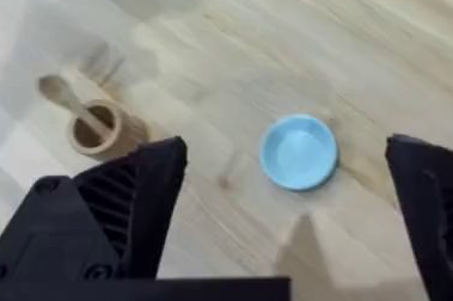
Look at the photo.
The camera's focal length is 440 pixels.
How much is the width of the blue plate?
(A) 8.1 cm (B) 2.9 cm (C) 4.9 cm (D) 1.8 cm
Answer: (A) 8.1 cm
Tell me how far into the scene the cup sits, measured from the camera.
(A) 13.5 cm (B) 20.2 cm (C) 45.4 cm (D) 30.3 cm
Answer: (C) 45.4 cm
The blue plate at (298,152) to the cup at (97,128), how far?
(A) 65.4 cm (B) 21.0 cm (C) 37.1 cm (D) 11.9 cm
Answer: (B) 21.0 cm
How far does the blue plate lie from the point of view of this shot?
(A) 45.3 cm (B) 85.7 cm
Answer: (A) 45.3 cm
